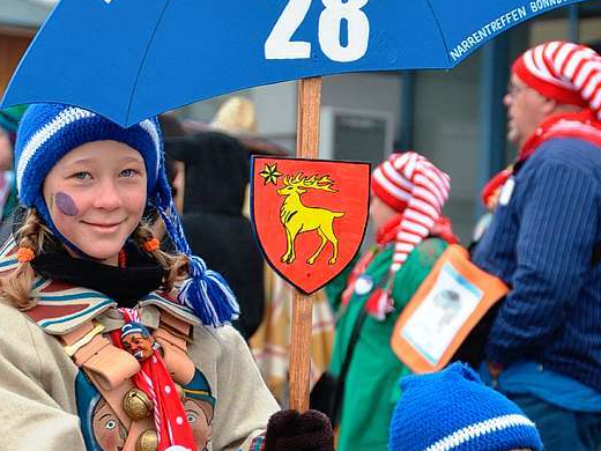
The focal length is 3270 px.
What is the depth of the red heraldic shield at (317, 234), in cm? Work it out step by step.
Edge pixels: (310, 159), (310, 295)
True size: about 22.0 cm
Size in the image = 295 - 159 = 136 px
Depth = focal length * true size / size in the image = 3270 * 22.0 / 136 = 529.0 cm
